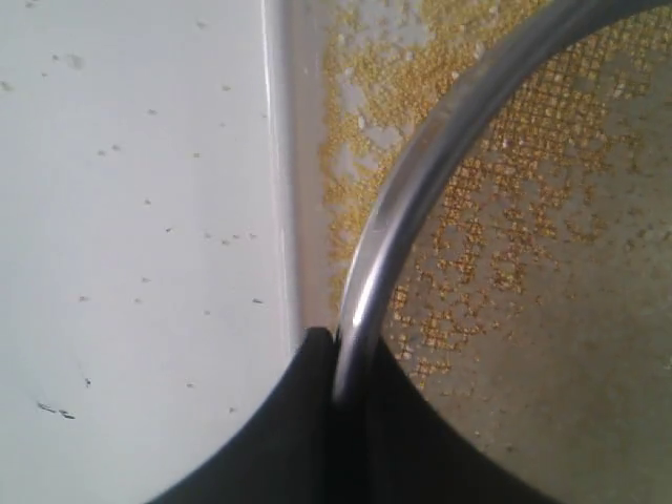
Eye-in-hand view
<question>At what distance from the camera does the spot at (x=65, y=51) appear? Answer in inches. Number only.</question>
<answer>6.5</answer>
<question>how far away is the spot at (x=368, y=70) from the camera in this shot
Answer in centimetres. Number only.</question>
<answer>17.7</answer>
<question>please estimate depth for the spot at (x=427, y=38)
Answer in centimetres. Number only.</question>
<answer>17.7</answer>
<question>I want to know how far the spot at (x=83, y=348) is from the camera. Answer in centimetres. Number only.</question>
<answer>18.9</answer>
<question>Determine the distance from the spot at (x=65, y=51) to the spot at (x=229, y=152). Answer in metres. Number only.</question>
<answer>0.059</answer>
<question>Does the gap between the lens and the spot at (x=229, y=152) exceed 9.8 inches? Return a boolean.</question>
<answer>false</answer>
